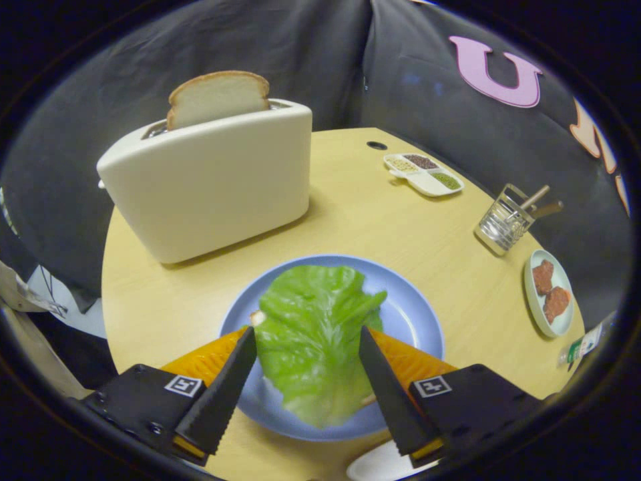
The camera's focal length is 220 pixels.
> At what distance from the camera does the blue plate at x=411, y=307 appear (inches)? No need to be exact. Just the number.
8
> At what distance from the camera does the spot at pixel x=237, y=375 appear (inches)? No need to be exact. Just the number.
4
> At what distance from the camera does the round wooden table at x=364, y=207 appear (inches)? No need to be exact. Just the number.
13
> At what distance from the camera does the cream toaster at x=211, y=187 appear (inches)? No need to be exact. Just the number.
7
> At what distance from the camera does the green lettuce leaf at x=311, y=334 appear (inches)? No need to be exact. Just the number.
5
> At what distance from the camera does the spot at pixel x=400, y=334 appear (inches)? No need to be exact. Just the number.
7
